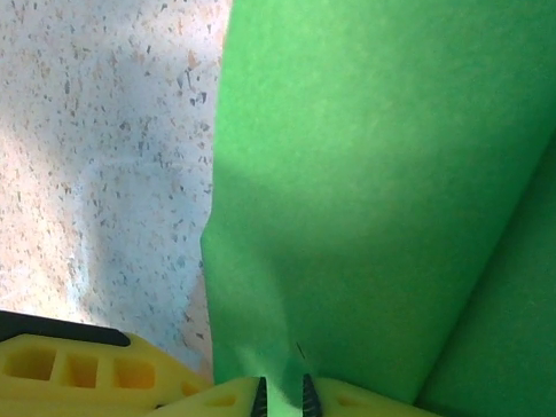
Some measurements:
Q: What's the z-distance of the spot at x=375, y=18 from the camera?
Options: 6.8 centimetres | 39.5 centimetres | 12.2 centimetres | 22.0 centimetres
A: 6.8 centimetres
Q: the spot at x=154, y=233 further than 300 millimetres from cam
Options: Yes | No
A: No
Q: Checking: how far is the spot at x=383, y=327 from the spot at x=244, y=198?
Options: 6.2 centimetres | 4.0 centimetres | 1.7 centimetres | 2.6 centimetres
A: 4.0 centimetres
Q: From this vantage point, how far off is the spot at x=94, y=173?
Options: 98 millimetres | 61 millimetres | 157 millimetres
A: 157 millimetres
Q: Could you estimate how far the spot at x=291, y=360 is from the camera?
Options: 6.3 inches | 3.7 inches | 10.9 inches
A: 3.7 inches
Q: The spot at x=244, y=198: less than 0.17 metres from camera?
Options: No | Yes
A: Yes
